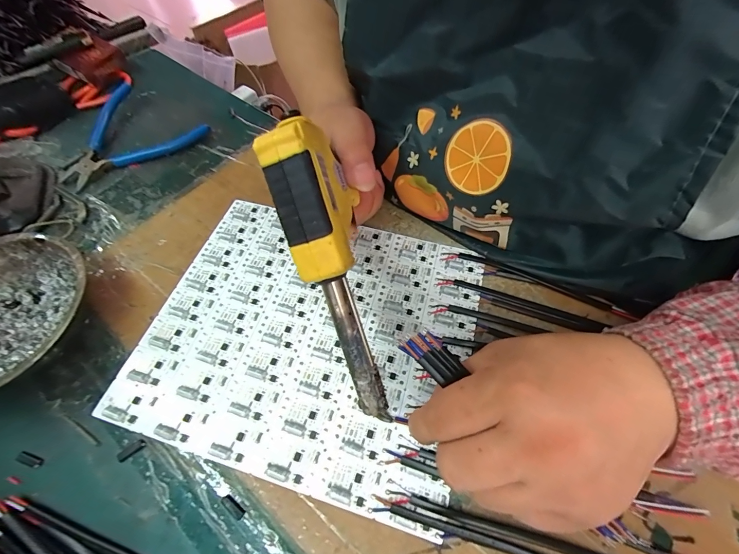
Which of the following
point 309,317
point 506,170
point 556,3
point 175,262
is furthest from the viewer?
point 175,262

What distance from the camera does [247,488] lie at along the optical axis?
0.669 ft

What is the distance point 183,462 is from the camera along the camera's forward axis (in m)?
0.213

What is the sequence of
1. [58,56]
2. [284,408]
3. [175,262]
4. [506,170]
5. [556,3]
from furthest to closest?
1. [58,56]
2. [175,262]
3. [284,408]
4. [506,170]
5. [556,3]

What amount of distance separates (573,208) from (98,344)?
34.6 centimetres

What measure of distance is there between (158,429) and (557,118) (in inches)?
11.81

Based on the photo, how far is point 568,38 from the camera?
156mm

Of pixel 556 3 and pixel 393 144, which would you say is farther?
pixel 393 144

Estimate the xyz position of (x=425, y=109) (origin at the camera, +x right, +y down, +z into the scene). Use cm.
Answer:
(3.9, -11.8, 23.1)

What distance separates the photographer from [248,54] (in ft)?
3.646

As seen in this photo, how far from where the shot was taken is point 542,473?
136 millimetres

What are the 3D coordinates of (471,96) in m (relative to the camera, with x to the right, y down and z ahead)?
(0.064, -0.113, 0.207)

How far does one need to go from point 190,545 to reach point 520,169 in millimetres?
293

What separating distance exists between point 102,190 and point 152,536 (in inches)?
12.29

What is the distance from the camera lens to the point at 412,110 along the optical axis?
0.238 m

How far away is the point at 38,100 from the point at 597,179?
538 mm

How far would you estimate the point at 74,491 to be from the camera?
0.209 meters

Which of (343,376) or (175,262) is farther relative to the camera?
(175,262)

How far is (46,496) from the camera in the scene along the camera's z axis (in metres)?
0.206

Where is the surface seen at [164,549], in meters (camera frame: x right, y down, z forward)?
(-0.119, 0.158, 0.191)

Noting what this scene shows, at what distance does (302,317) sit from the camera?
0.256 metres

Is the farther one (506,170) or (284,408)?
(284,408)

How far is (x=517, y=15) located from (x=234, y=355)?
270 mm
